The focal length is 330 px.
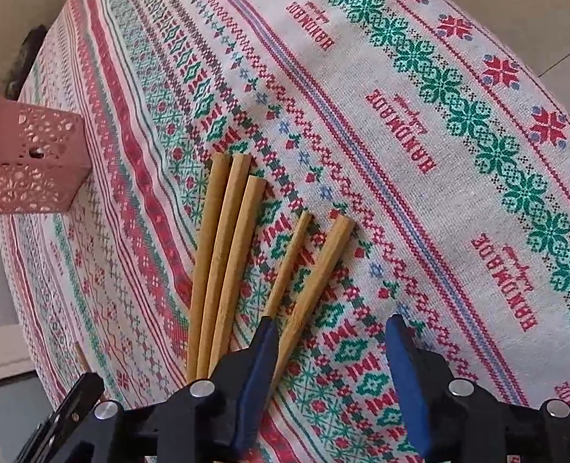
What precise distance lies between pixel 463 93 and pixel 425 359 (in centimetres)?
9.7

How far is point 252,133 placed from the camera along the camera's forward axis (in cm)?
15.6

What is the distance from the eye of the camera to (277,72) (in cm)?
14.6

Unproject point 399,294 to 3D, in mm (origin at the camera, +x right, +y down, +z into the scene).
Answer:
(44, 24, 120)

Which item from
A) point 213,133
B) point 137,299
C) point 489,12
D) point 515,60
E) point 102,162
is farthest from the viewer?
point 489,12

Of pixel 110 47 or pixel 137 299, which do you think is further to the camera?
pixel 110 47

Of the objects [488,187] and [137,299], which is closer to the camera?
[488,187]

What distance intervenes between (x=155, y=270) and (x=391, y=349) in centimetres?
15.1

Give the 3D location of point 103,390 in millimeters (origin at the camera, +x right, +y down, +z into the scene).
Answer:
(-139, 113, 198)

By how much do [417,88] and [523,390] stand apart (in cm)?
12.7

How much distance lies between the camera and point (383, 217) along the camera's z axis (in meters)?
0.124

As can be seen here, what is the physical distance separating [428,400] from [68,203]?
314 millimetres

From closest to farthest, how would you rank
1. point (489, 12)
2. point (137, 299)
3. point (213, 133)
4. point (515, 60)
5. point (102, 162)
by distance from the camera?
1. point (515, 60)
2. point (213, 133)
3. point (137, 299)
4. point (102, 162)
5. point (489, 12)

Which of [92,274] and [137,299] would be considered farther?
[92,274]

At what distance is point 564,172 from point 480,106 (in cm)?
4.0

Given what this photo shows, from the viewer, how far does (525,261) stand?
0.095 meters

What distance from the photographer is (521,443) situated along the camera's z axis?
53 millimetres

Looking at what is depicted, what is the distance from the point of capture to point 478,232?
0.104 m

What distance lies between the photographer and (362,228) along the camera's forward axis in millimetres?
128

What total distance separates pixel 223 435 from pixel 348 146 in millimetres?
111

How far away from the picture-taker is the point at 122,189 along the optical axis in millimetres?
214

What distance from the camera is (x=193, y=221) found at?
0.573ft

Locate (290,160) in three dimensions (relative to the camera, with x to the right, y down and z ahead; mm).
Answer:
(2, -32, 145)
